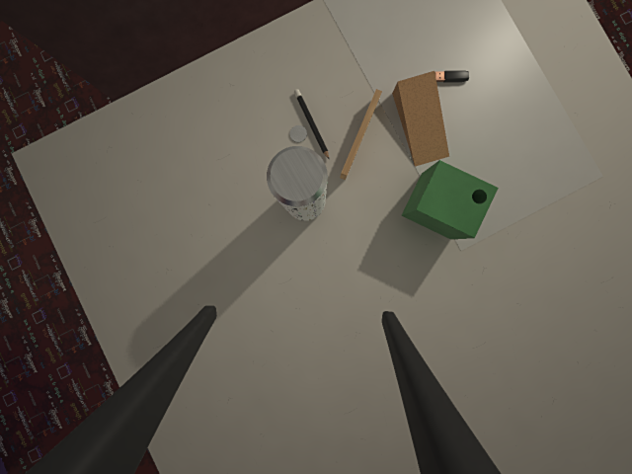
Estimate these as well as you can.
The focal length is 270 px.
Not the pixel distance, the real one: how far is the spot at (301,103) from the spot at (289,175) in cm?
Approximately 18.2 cm.
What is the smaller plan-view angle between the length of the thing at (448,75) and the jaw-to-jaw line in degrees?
Approximately 2°.
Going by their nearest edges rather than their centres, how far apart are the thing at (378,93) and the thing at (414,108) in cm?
Approximately 2.1 cm.
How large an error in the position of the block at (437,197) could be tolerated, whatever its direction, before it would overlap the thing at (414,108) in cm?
Approximately 1.1 cm.
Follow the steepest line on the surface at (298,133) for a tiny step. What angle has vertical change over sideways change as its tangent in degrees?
Approximately 0°.
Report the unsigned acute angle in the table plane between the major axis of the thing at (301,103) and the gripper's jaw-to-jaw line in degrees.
Approximately 63°.
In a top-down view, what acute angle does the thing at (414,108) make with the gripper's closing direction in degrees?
Approximately 72°.
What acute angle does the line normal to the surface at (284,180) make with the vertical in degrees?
Approximately 0°.
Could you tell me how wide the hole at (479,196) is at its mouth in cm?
Approximately 1.7 cm.
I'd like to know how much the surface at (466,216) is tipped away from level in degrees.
Approximately 0°.
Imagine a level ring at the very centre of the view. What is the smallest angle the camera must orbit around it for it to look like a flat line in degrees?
Approximately 88°.
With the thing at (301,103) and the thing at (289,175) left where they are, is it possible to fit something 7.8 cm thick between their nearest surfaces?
No.
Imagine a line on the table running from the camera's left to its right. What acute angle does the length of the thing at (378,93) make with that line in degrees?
Approximately 67°.
